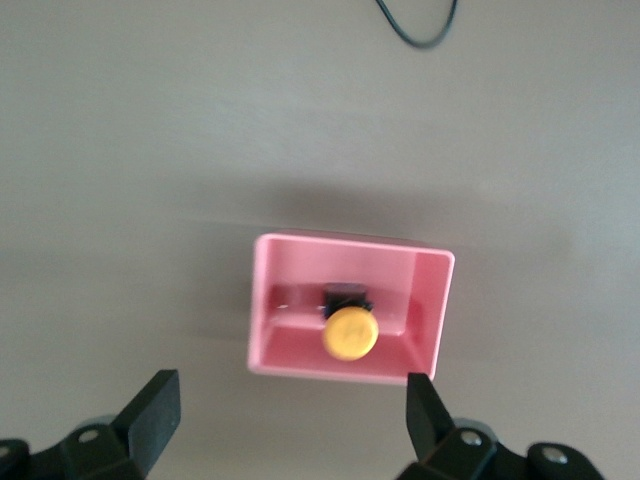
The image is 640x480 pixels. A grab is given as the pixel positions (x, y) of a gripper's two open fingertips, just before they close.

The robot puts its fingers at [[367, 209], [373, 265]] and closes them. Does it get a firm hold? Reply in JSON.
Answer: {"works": true}

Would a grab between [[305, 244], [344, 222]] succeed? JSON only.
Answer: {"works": false, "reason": "finger_hits_object"}

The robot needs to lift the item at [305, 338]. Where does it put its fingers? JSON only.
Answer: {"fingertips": [[234, 304], [288, 315]]}

